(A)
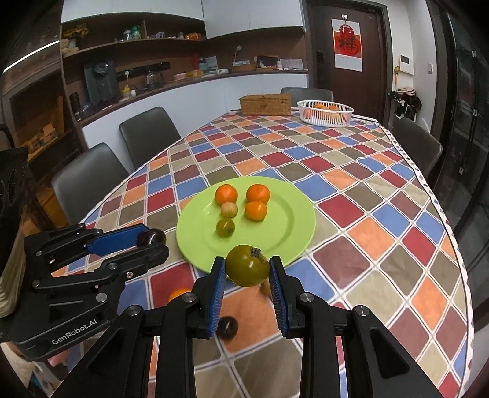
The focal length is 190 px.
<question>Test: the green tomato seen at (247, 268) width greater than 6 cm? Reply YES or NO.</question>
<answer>NO</answer>
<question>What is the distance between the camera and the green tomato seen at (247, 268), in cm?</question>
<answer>~10.4 cm</answer>
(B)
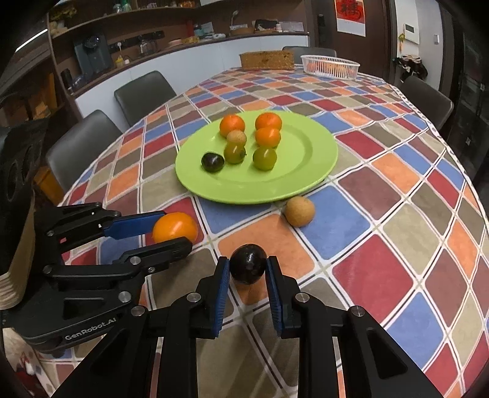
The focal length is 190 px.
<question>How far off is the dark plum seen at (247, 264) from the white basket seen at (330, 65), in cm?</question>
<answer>~77.4 cm</answer>
